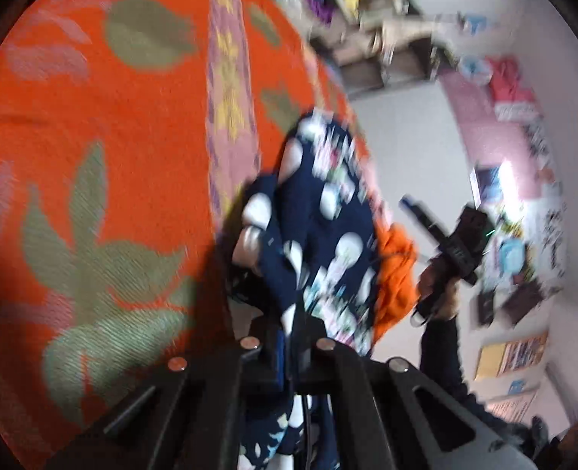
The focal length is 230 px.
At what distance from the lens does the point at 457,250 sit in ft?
0.804

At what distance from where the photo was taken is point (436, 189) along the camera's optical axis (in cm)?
117.8

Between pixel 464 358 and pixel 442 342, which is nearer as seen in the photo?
pixel 442 342

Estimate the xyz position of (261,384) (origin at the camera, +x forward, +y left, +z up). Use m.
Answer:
(0.066, 0.009, -0.050)

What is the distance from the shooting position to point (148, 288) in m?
0.096

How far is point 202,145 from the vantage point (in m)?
0.140

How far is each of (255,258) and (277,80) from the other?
24.6cm

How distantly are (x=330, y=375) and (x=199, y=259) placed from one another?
0.311 ft

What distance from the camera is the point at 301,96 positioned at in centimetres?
30.8

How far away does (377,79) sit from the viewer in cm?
129.6

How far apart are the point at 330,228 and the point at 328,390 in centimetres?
17.0

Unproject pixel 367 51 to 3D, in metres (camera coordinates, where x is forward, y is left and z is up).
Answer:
(0.767, -0.358, 0.840)

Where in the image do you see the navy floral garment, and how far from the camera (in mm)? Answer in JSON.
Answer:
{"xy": [326, 225], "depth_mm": 220}

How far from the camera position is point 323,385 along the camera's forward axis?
68 millimetres

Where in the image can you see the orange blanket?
(98, 142)

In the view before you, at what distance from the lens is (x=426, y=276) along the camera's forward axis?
0.331 meters

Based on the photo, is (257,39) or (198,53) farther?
(257,39)

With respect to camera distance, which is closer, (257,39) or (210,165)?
(210,165)

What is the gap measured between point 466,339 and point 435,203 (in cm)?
89.8
